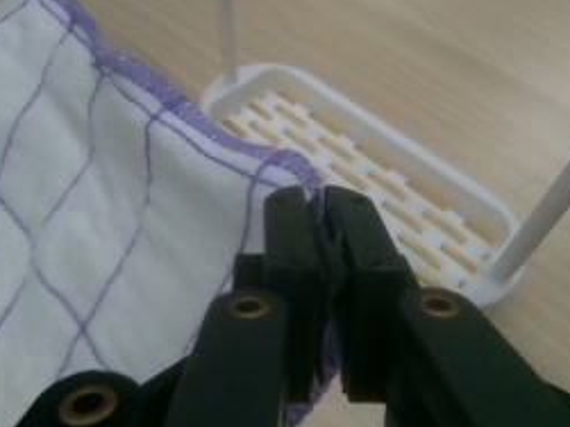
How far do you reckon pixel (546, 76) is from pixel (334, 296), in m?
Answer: I get 0.278 metres.
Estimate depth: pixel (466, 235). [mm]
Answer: I'd estimate 216 millimetres.
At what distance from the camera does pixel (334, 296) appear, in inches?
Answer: 3.3 inches or so.
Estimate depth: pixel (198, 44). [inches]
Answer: Depth: 12.2 inches.
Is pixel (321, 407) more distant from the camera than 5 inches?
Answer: yes
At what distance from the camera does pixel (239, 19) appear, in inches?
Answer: 12.8 inches, roughly.
